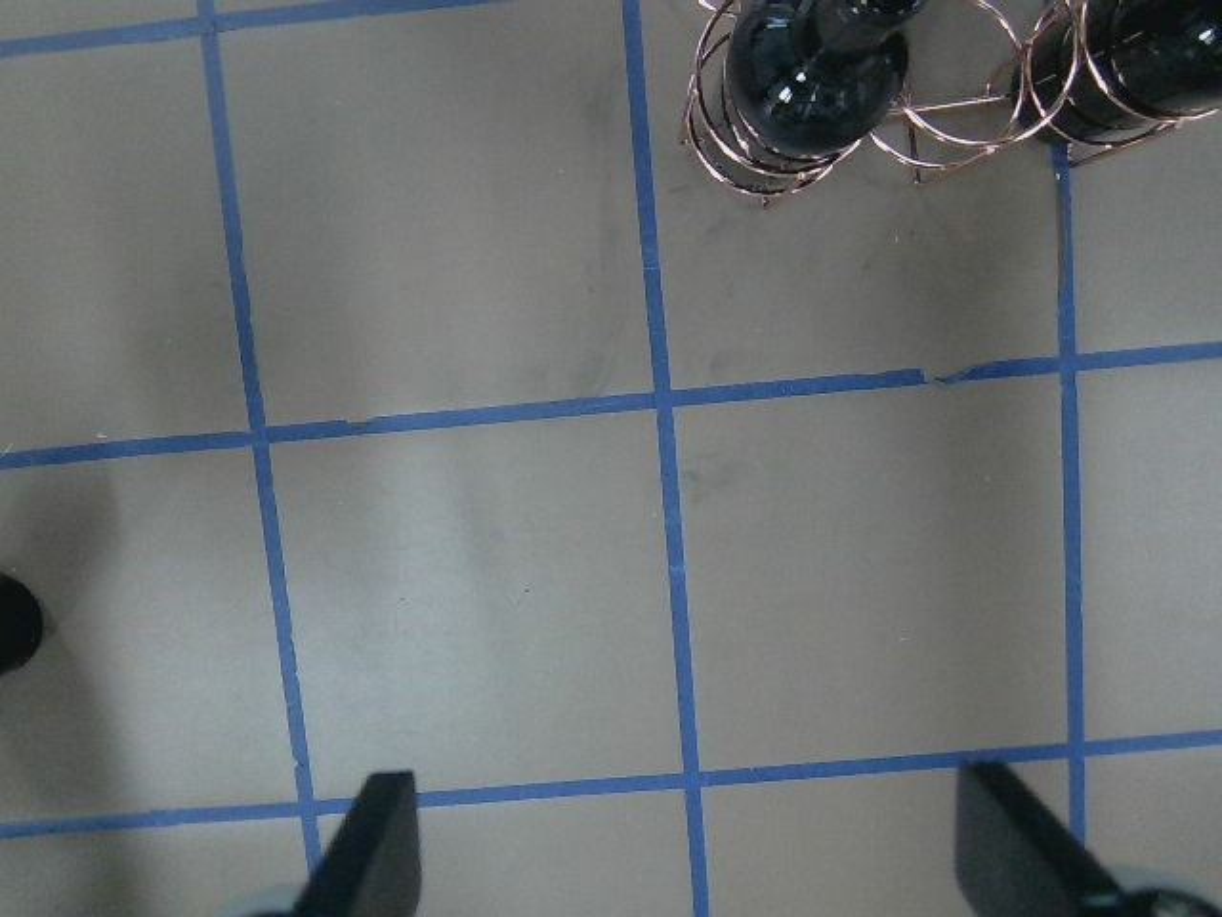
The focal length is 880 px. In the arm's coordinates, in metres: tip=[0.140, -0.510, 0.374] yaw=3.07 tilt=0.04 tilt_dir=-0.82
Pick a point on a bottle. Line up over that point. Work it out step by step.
Bottle: pixel (816, 67)
Where the gripper would land: (657, 515)
Offset right in the image ≈ 0.060 m
Offset up in the image ≈ 0.192 m
Image right, in the arm's axes = (cos(yaw), sin(yaw)) = (cos(3.07), sin(3.07)) = (-0.997, 0.072)
Image up, in the arm's axes = (-sin(yaw), cos(yaw)) = (-0.072, -0.997)
Move = offset right · image right + offset up · image up = 0.060 · (-0.997, 0.072) + 0.192 · (-0.072, -0.997) = (-0.074, -0.187) m
New position = tip + move = (0.140, -0.510) + (-0.074, -0.187) = (0.066, -0.697) m
Distance to move = √((-0.074)² + (-0.187)²) = 0.201 m
Lined up before moving (within 0.02 m)? 0.201 ≥ 0.02, so no
